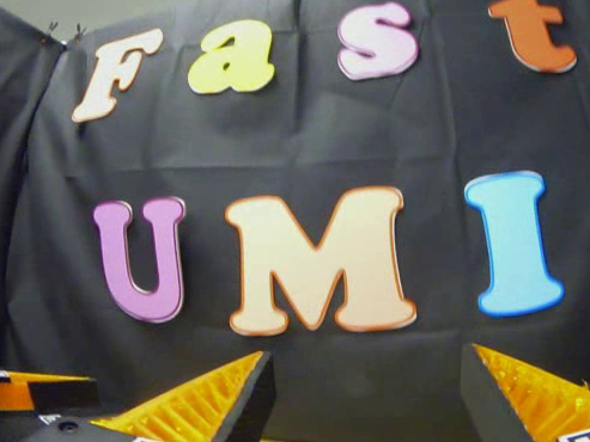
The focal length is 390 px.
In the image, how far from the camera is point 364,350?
696 millimetres

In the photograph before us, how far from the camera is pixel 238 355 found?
0.746 meters

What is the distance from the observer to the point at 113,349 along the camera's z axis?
0.830m

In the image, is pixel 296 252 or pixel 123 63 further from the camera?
pixel 123 63

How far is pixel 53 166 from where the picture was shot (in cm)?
94.6

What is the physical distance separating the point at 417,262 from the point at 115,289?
27.03 inches

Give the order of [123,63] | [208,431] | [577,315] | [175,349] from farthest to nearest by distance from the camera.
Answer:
[123,63], [175,349], [577,315], [208,431]

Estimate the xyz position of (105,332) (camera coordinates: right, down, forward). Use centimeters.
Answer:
(-48.4, 32.1, 83.8)

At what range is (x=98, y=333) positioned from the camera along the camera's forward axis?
84.5 centimetres

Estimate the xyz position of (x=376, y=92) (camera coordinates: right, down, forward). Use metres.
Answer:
(0.182, -0.337, 0.819)

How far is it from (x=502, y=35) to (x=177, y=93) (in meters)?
0.864

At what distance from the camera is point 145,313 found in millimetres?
801

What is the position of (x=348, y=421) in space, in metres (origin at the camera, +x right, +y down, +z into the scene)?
(0.089, 0.472, 0.683)

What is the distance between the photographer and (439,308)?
2.234ft

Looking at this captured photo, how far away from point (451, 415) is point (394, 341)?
231 millimetres

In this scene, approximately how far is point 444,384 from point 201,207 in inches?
25.63

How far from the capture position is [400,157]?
2.516 ft

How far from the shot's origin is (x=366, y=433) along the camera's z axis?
2.213 feet

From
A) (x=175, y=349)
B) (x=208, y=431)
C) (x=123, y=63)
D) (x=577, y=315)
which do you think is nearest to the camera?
(x=208, y=431)

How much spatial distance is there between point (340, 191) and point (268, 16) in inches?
24.70

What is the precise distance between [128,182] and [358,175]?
21.72 inches

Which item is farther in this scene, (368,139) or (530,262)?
(368,139)
